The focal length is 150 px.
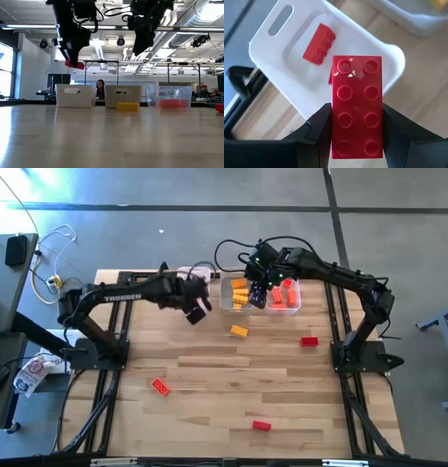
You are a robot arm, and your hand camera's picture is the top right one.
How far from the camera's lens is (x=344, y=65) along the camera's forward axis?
0.092 metres

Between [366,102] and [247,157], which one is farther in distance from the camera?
[366,102]

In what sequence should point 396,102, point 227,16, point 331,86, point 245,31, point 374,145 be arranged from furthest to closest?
point 227,16 → point 245,31 → point 331,86 → point 396,102 → point 374,145

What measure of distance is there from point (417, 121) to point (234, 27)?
175.6cm

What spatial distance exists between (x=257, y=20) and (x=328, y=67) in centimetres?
141.3

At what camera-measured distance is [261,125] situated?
316 millimetres

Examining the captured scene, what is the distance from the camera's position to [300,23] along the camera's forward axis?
27.3 cm

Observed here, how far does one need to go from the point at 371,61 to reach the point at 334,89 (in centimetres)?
2.8

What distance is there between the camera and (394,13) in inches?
8.26

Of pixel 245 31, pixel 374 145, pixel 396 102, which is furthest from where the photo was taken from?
pixel 245 31

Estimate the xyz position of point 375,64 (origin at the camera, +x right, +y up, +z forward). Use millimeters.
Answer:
(24, 12, 91)

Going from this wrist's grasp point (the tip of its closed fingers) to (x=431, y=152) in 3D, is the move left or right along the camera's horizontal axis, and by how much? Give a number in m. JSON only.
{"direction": "right", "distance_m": 0.018}

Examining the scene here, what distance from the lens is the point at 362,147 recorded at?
3.39 inches

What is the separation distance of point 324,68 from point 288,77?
66 mm

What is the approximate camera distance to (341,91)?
8.9 cm

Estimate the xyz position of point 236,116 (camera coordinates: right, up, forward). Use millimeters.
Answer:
(-211, -69, 325)

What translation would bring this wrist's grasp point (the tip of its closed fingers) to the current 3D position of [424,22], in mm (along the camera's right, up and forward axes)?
(90, 92, 65)

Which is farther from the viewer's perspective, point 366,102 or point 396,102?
point 396,102

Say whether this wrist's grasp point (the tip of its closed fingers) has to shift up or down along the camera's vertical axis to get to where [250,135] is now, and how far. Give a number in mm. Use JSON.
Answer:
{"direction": "down", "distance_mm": 89}

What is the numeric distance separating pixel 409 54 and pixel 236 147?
245mm

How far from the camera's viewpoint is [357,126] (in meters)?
0.087

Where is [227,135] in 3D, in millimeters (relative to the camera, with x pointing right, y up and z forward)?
(-239, -113, 338)

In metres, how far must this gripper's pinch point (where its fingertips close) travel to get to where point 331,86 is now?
0.166

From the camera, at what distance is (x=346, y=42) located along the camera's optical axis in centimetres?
26.1

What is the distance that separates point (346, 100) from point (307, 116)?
123 mm

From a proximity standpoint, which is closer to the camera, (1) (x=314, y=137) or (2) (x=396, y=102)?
(1) (x=314, y=137)

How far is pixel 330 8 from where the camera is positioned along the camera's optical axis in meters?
0.232
